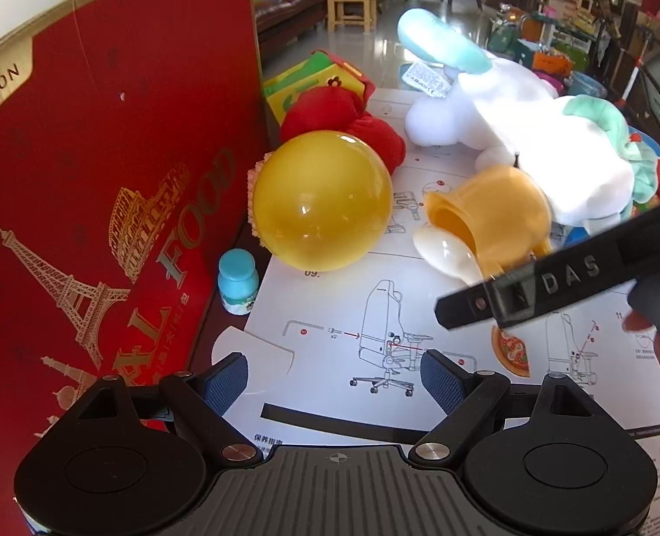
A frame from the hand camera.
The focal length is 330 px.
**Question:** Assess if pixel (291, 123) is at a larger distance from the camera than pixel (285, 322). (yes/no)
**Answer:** Yes.

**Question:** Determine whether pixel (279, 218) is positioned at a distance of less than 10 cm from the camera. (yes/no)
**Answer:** No.

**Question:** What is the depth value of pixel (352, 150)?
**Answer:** About 20.0 cm.

